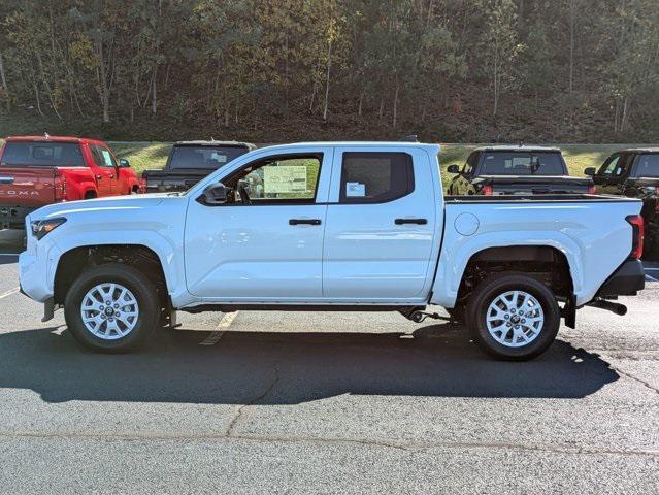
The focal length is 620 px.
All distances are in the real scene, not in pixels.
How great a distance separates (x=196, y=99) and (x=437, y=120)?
13.2m

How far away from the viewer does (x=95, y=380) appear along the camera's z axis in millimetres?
5137

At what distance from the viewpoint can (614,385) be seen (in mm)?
5145

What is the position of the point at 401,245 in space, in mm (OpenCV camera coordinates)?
(650, -14, 5605)

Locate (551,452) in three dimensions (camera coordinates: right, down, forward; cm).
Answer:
(138, 128, 388)

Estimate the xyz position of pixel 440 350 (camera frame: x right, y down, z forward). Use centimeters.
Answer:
(110, 101, 613)

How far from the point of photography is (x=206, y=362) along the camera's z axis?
5633 millimetres

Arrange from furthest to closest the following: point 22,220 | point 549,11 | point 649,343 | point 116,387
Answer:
point 549,11
point 22,220
point 649,343
point 116,387

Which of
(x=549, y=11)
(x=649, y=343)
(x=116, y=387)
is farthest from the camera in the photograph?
(x=549, y=11)

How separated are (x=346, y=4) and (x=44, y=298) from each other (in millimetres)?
27741

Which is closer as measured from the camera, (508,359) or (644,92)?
(508,359)

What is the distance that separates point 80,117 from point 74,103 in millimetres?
1968

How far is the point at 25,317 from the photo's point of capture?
23.6 ft

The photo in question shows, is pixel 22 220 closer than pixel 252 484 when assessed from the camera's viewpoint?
No

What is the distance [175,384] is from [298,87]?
31.0 metres

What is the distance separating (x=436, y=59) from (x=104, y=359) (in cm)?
2899

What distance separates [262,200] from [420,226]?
5.18ft

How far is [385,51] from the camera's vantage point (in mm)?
29766

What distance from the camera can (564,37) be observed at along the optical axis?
41.2 metres

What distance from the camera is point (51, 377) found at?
517cm

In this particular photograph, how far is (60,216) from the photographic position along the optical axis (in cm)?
580

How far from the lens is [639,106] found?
109 feet

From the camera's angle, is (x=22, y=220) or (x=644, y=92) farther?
(x=644, y=92)
